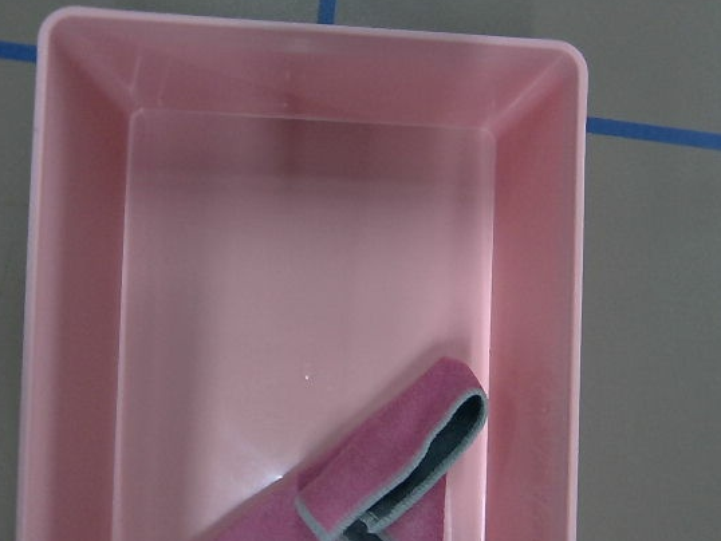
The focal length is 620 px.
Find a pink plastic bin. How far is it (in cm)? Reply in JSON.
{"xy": [74, 316], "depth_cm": 30.7}
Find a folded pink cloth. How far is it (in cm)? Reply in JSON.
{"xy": [349, 530], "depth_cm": 35.8}
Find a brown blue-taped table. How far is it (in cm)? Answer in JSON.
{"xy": [670, 316], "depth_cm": 39.2}
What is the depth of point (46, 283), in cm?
27.7
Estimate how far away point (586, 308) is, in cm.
38.8
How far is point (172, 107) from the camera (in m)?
0.369
